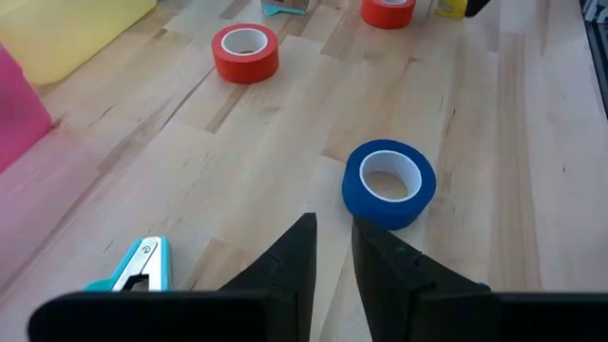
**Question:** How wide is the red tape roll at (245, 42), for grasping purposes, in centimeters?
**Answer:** The breadth of the red tape roll at (245, 42) is about 5.8 cm.

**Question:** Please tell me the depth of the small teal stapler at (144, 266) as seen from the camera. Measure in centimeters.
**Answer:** Relative to the camera, the small teal stapler at (144, 266) sits at a depth of 18.2 cm.

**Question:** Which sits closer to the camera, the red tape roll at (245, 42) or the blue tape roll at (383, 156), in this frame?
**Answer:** Comparing the red tape roll at (245, 42) with the blue tape roll at (383, 156), the nearer to the camera is the blue tape roll.

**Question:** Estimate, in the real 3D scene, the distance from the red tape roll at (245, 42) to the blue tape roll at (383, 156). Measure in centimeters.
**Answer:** Measured in 3D, the distance from the red tape roll at (245, 42) to the blue tape roll at (383, 156) is 18.4 cm.

